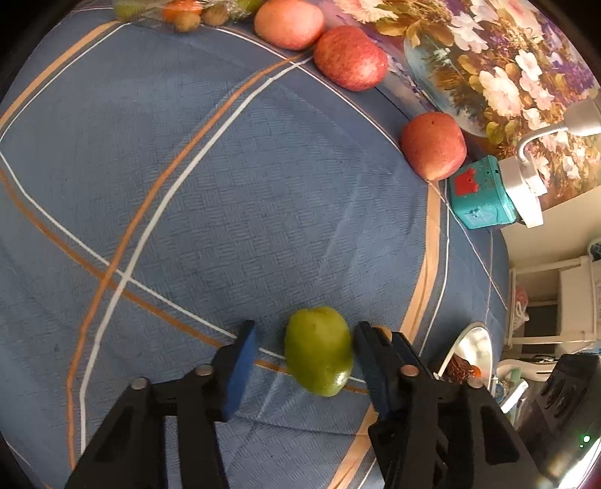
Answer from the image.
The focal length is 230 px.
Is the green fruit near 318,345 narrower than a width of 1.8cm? No.
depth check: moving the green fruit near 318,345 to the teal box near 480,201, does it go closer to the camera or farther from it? Farther.
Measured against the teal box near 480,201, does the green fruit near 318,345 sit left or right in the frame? Left.
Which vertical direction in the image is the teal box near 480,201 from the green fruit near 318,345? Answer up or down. Up.
